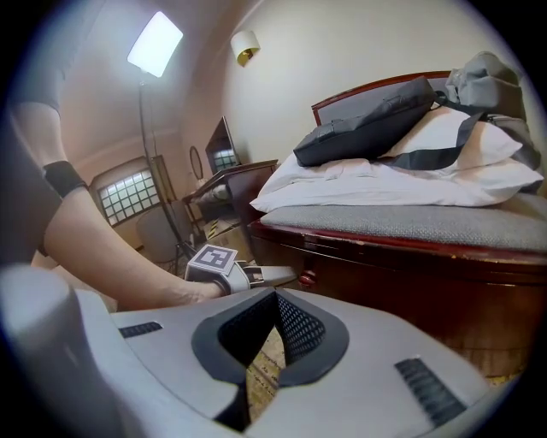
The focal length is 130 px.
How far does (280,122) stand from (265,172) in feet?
1.196

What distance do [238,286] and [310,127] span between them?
2.743ft

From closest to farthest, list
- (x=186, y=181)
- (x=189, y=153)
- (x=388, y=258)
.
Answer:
(x=388, y=258) < (x=189, y=153) < (x=186, y=181)

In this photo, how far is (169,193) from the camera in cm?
267.1

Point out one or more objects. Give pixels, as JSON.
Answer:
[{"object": "drawer", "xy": [409, 291]}]

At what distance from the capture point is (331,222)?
21.3 centimetres

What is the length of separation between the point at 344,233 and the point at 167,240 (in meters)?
1.974

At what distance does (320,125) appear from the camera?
1.880 ft

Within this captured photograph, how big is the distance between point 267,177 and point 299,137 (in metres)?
0.350

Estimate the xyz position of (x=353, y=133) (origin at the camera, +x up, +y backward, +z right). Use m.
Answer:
(0.216, -0.249, 0.193)

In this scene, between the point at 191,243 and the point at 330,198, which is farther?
the point at 191,243

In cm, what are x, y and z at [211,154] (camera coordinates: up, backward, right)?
(75.1, -124.5, -68.2)

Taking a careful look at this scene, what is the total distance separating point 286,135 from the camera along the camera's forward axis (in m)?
0.772

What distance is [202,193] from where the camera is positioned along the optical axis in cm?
117.1

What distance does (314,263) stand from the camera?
0.227m

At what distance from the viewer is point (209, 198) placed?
103.8cm

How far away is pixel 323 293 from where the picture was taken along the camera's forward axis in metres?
0.237

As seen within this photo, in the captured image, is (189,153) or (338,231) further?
(189,153)
